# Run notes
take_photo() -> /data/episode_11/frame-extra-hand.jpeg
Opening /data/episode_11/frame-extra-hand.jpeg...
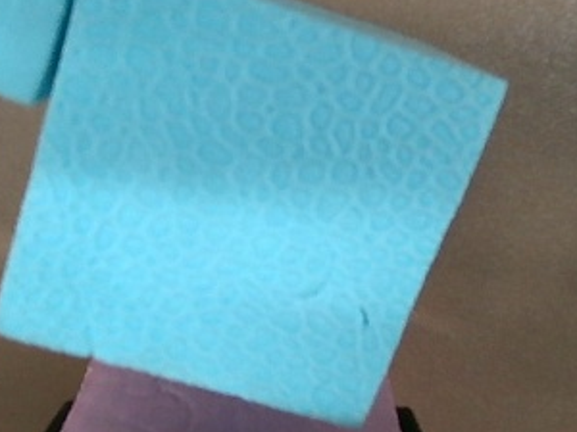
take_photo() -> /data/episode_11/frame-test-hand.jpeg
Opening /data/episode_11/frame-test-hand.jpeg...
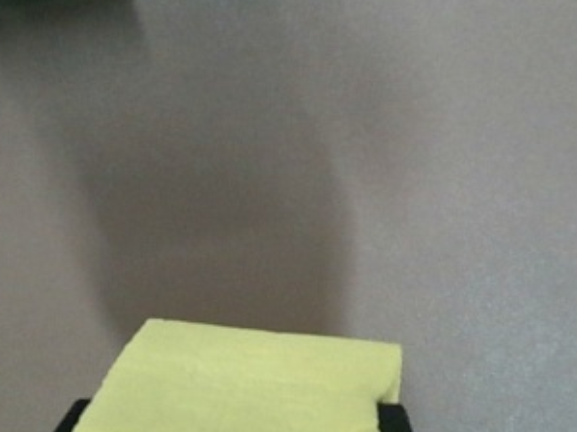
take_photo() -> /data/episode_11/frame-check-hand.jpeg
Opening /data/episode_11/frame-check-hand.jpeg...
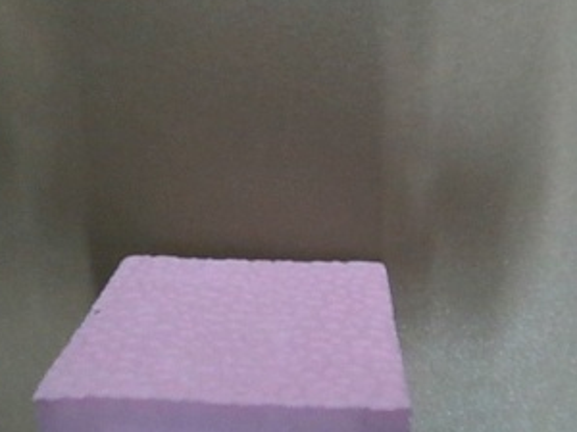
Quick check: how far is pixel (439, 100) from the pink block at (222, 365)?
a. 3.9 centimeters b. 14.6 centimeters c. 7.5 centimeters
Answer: c. 7.5 centimeters
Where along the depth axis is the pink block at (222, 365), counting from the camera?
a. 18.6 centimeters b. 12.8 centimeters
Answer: b. 12.8 centimeters
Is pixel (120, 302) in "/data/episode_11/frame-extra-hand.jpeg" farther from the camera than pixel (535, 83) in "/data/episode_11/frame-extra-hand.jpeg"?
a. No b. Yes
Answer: a. No
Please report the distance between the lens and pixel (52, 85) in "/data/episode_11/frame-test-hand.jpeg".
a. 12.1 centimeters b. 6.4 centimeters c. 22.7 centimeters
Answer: c. 22.7 centimeters
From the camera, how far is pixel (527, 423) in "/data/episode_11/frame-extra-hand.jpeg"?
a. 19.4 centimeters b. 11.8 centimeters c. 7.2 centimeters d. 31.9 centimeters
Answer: a. 19.4 centimeters
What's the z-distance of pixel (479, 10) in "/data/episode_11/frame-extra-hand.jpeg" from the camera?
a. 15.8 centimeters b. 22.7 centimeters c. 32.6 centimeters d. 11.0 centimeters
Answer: a. 15.8 centimeters
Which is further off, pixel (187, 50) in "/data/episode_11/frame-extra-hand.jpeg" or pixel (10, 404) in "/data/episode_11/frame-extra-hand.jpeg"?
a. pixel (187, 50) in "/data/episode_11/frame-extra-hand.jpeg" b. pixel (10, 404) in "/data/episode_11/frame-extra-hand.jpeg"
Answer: b. pixel (10, 404) in "/data/episode_11/frame-extra-hand.jpeg"
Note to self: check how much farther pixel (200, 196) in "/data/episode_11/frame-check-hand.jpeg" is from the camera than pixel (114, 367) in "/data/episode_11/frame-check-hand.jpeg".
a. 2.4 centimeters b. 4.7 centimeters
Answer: b. 4.7 centimeters
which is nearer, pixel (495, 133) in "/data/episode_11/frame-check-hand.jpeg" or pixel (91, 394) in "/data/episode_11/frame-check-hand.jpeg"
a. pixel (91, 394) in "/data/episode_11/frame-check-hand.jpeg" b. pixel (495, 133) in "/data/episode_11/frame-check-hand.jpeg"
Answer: a. pixel (91, 394) in "/data/episode_11/frame-check-hand.jpeg"
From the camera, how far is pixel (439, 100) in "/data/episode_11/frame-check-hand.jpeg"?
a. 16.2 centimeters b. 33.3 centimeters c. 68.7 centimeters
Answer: a. 16.2 centimeters
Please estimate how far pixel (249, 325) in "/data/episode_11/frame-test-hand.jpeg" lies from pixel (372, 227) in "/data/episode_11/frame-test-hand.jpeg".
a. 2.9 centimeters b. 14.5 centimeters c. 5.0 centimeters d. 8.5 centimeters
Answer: c. 5.0 centimeters
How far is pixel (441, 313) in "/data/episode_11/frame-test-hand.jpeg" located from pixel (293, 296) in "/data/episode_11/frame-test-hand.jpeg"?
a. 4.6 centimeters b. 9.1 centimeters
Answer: a. 4.6 centimeters
